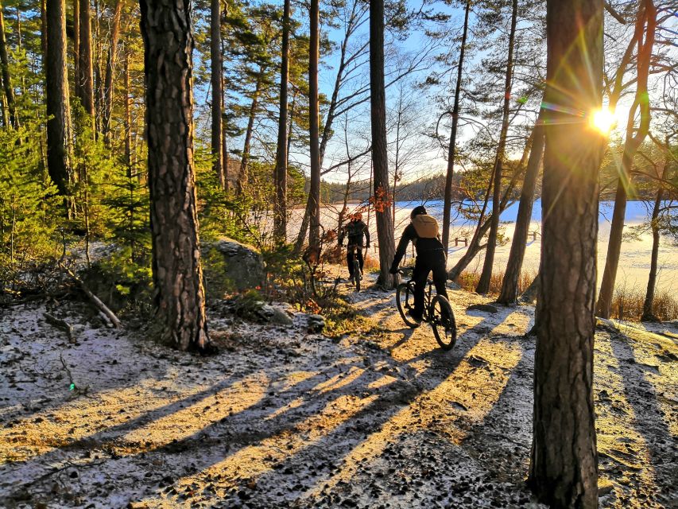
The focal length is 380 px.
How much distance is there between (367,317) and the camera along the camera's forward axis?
709 centimetres

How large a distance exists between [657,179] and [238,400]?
11783 mm

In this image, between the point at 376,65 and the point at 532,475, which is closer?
the point at 532,475

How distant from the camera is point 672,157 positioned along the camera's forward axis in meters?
10.6

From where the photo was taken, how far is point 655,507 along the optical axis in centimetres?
274

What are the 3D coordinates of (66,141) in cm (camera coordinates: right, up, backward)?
(-591, 245, -833)

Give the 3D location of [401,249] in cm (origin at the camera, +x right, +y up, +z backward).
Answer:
(99, 8, -604)

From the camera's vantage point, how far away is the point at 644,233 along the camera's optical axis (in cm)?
1441

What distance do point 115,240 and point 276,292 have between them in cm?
276

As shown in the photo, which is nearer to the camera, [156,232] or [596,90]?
[596,90]

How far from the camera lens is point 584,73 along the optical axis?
2195mm

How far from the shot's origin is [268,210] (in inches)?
321

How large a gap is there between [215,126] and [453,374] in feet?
35.1

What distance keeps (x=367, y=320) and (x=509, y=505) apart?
14.6 feet

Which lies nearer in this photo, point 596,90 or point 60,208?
point 596,90

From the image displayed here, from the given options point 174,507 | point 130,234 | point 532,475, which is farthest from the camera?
point 130,234

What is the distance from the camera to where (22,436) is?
103 inches

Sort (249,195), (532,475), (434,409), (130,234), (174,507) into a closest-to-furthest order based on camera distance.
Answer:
(174,507) < (532,475) < (434,409) < (130,234) < (249,195)

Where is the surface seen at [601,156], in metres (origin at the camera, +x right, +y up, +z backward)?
(1.58, 0.59, -2.31)

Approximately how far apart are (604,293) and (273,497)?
12.8 m

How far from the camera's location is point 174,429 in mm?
3029

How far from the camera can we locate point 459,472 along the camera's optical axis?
9.28 feet

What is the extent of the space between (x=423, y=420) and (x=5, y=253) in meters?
5.70
